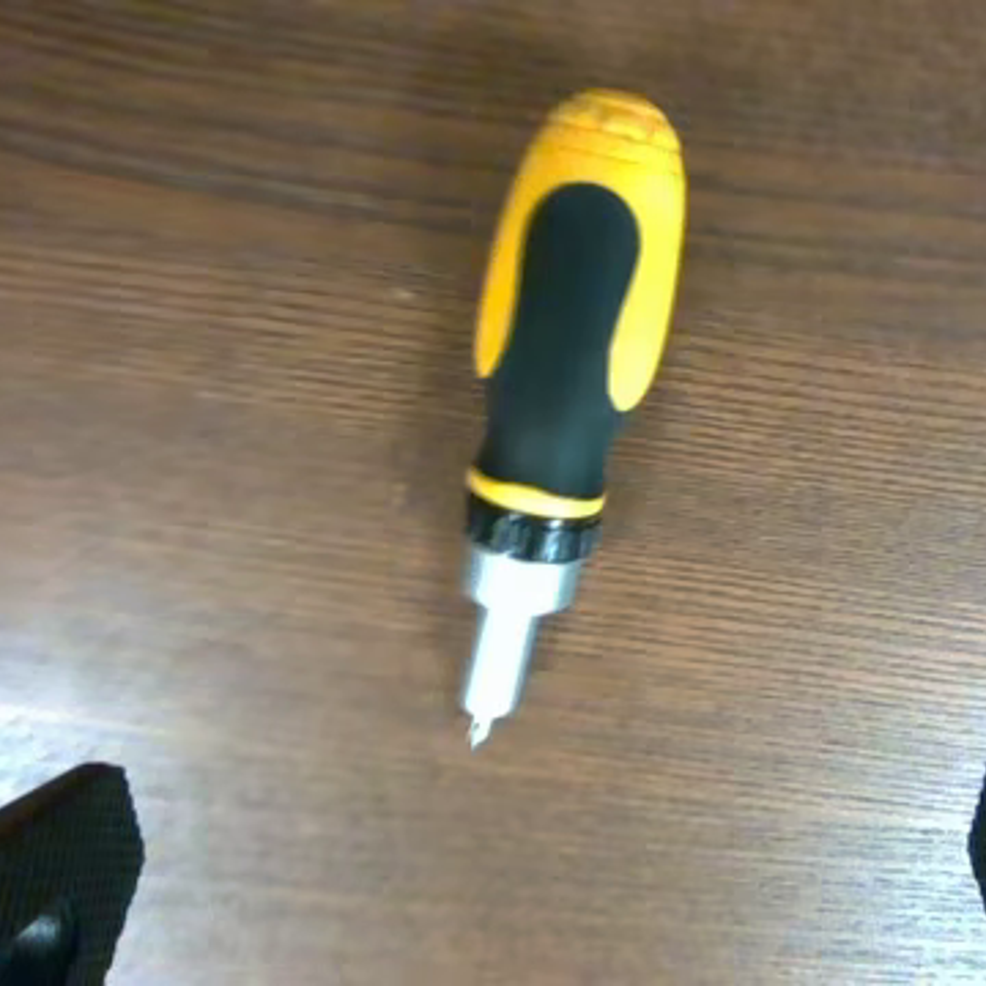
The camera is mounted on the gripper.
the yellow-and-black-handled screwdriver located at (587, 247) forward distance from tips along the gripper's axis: 6 cm.
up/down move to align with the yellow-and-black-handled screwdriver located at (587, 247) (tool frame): 5 cm up.
